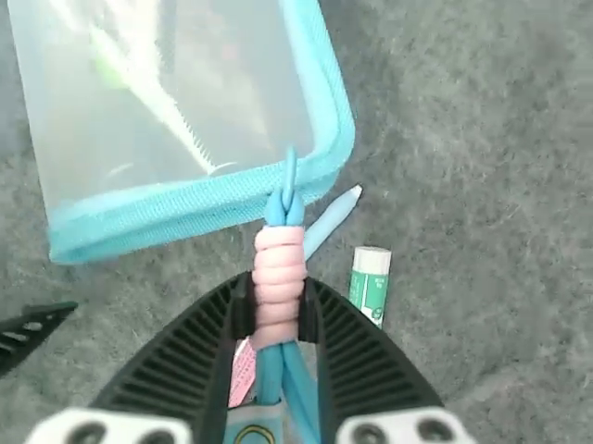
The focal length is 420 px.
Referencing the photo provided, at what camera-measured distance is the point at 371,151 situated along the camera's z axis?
23.3cm

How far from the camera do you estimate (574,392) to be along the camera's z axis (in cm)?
24.9

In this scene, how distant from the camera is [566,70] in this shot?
23.6 centimetres

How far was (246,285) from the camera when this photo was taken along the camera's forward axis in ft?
0.41

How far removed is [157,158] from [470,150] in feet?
0.56

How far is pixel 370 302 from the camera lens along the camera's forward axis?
22.3 cm

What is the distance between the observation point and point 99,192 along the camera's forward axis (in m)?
0.22

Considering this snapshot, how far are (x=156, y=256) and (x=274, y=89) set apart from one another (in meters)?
0.11

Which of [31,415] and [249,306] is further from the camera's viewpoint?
[31,415]

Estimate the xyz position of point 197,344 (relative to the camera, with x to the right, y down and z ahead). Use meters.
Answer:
(-0.025, 0.029, 0.098)

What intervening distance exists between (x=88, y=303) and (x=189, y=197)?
111 mm

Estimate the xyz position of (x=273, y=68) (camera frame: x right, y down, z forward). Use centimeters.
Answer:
(-1.6, -8.1, 22.1)

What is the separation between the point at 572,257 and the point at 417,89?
5.24 inches

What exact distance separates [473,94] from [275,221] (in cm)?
15.9

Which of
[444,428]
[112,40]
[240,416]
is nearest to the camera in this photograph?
[444,428]

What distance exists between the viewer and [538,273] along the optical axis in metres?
0.24

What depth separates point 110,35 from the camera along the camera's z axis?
219mm

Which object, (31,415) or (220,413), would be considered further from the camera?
(31,415)

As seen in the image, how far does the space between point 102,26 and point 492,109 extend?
0.707 ft

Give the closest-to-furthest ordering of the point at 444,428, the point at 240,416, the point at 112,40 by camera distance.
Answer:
the point at 444,428 < the point at 240,416 < the point at 112,40

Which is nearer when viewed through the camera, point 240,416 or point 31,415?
point 240,416

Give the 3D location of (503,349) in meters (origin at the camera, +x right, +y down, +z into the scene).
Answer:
(0.116, 0.074, 0.245)

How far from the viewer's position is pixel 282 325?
0.13m
